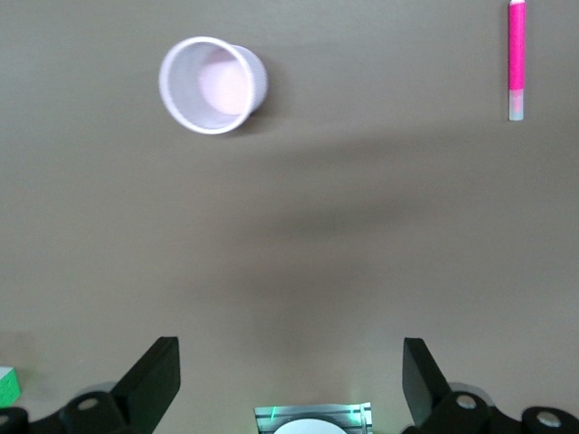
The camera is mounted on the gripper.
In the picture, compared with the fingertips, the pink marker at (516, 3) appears higher.
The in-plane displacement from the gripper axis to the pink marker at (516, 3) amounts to 216mm to the right and 247mm up.
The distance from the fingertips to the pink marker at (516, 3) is 410mm.
